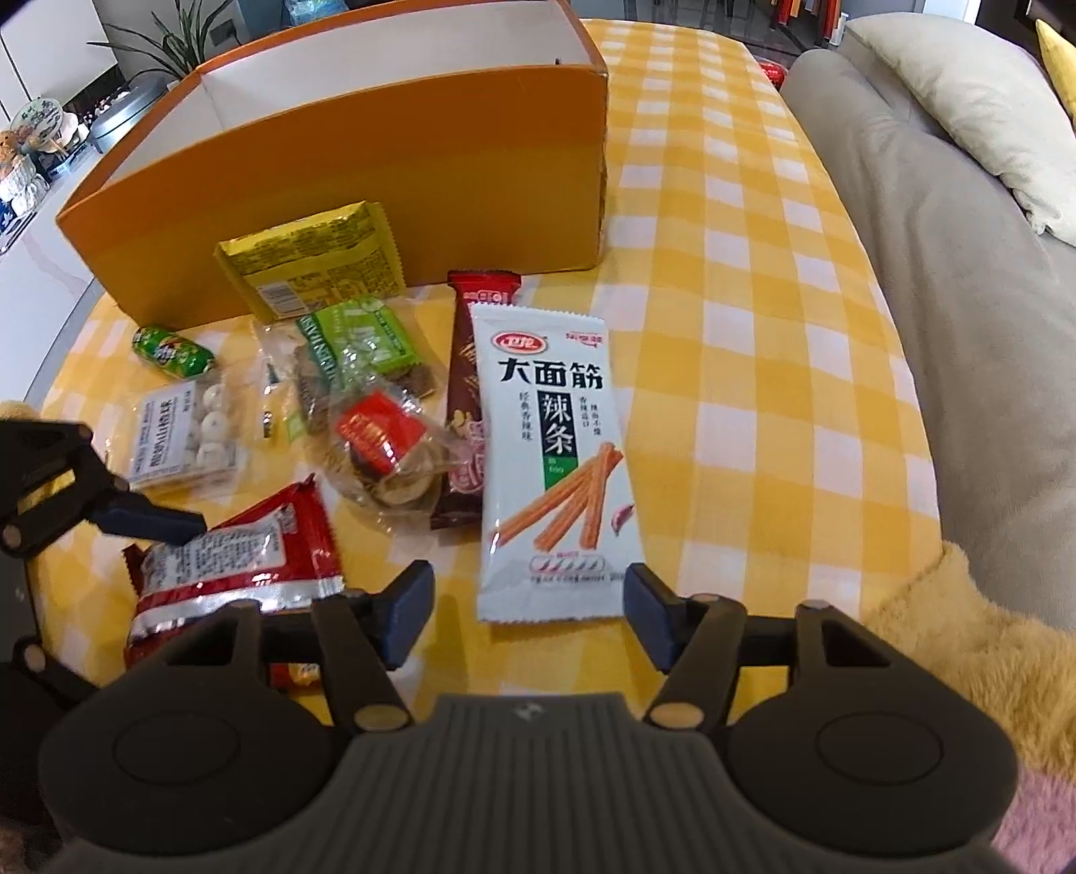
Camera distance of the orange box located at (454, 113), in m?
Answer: Roughly 0.165 m from the viewpoint.
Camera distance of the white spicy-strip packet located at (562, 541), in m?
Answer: Roughly 0.172 m from the viewpoint.
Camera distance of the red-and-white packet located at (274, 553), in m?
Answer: Roughly 0.172 m from the viewpoint.
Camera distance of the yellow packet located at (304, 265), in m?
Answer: Roughly 0.207 m from the viewpoint.
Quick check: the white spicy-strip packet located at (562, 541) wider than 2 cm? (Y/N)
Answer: Y
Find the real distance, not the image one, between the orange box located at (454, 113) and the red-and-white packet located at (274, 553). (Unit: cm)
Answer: About 18.5 cm apart.
